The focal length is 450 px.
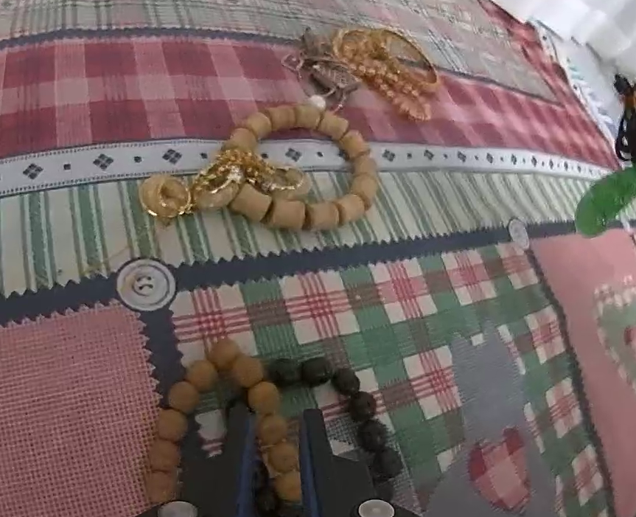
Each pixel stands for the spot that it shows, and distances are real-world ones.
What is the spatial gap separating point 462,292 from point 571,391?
10.9cm

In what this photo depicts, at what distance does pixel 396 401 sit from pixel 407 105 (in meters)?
0.211

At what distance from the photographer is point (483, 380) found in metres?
0.225

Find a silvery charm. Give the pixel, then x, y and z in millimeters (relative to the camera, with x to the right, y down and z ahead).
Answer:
(329, 74), at (9, -118, 275)

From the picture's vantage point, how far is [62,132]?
0.608ft

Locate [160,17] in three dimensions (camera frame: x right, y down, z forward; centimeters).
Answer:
(-9.7, -16.0, 25.3)

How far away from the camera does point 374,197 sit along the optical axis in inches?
9.44

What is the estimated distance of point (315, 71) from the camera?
0.273 m

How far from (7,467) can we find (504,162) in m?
0.366

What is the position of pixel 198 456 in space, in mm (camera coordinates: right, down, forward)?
(-43, 71, 149)

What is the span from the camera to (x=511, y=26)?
558 millimetres

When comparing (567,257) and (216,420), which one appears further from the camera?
(567,257)

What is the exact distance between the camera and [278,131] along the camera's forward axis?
0.245 m

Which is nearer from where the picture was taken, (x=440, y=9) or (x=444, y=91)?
(x=444, y=91)

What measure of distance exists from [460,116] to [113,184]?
10.64 inches

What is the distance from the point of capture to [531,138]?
0.392 meters

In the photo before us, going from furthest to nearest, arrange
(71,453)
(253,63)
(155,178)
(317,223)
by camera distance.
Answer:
(253,63), (317,223), (155,178), (71,453)

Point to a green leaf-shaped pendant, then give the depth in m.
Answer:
[609,196], 0.118 m

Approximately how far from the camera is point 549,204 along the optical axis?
34.3 cm
